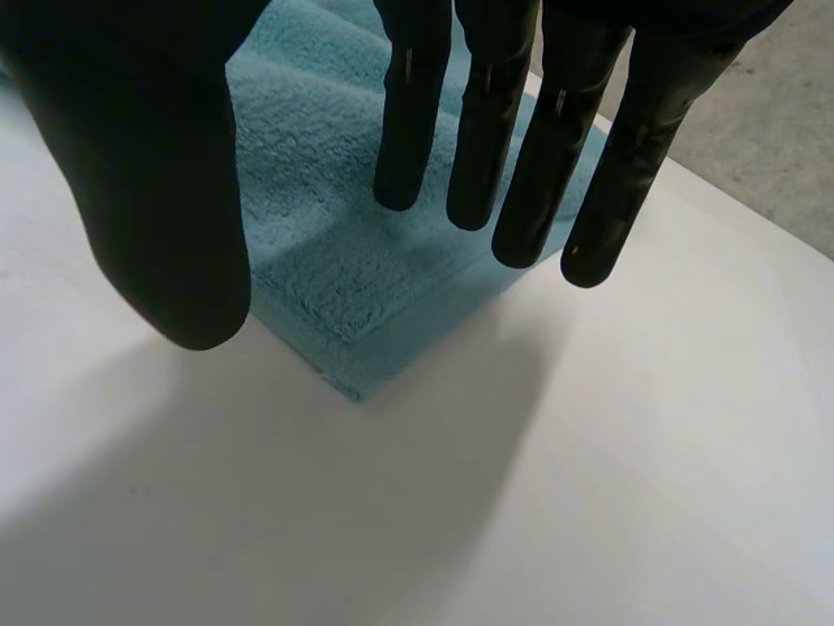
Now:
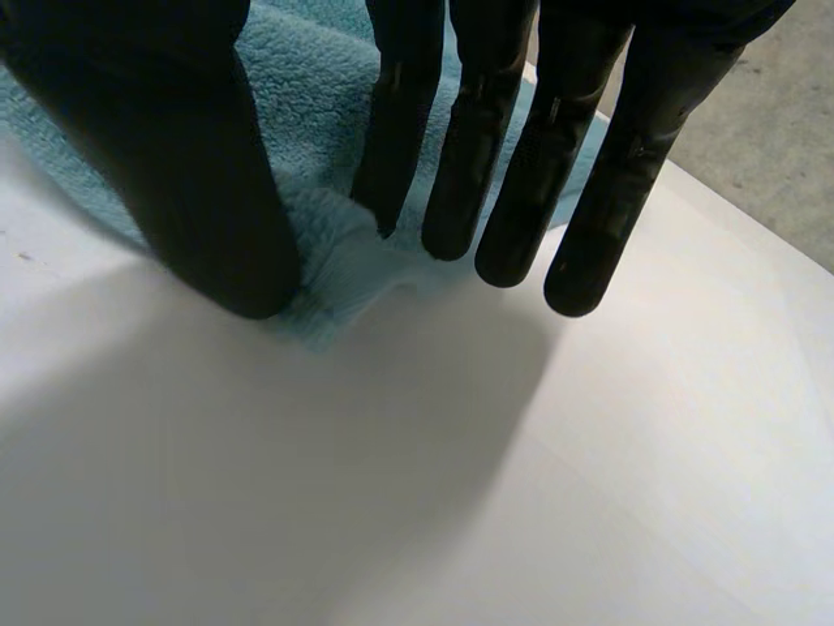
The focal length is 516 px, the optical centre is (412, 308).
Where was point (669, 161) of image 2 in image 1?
[670, 158]
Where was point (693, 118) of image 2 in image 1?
[693, 114]
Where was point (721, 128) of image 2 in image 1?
[718, 126]
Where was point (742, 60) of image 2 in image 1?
[736, 62]
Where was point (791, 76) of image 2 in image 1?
[783, 75]
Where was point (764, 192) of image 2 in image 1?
[762, 184]
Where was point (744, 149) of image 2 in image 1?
[742, 145]
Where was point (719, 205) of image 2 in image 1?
[720, 199]
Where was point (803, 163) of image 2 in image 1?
[798, 156]
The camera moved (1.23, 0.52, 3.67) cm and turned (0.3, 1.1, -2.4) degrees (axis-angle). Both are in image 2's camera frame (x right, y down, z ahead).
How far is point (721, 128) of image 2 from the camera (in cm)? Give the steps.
In image 1: (718, 126)
Lens distortion: small
Corrected for the turn = (718, 126) rotated by (-0.3, -1.1, 2.4) degrees = (711, 144)
Disparity in y = 144 - 128 = 16 px
Pixels from centre = 144 - 308 = -164 px
Depth = (focal length × move down - pixels from centre × move ahead) / disparity = (516 × 0.52 - (-164) × 3.67) / 16 = (268.32 - (-601.88)) / 16 = 870.2 / 16 = 54.4 cm
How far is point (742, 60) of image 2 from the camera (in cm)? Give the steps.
In image 1: (736, 62)
Lens distortion: small
Corrected for the turn = (736, 62) rotated by (-0.3, -1.1, 2.4) degrees = (731, 82)
Disparity in y = 82 - 60 = 22 px
Pixels from centre = 82 - 308 = -226 px
Depth = (focal length × move down - pixels from centre × move ahead) / disparity = (516 × 0.52 - (-226) × 3.67) / 22 = (268.32 - (-829.42)) / 22 = 1097.74 / 22 = 49.9 cm
